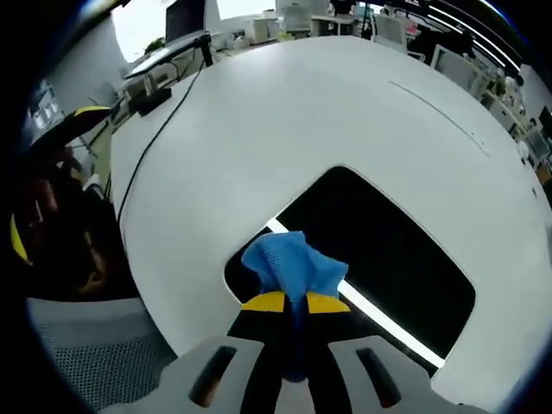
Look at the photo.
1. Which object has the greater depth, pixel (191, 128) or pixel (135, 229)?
Pixel (191, 128)
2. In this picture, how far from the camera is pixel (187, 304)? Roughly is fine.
128 mm
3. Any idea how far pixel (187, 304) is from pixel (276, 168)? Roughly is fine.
158 mm
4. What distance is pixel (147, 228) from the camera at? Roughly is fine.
162 mm
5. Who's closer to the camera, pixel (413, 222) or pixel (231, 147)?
Pixel (413, 222)
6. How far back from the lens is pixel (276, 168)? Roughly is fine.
185 mm
